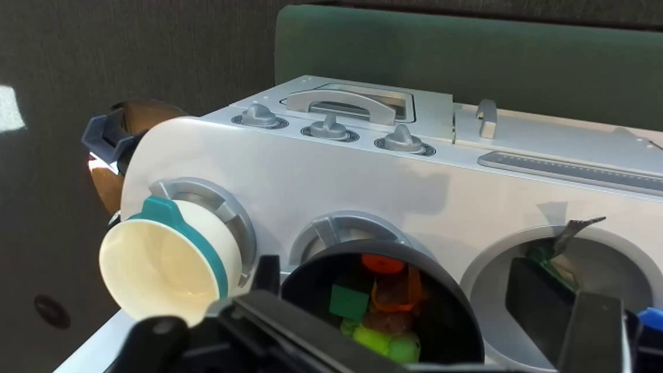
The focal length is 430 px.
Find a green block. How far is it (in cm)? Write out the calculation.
Position in the image: (348, 303)
Opposite edges: (330, 298), (366, 309)
Size in the image = √((366 - 330)² + (309 - 298)²) = 38 px
Physical size ≈ 3.4 cm
Depth = focal length × physical size / size in the image = 430 × 3.4 / 38 = 38.5 cm
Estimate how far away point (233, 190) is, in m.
0.428
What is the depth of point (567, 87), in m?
0.674
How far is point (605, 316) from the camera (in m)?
0.111
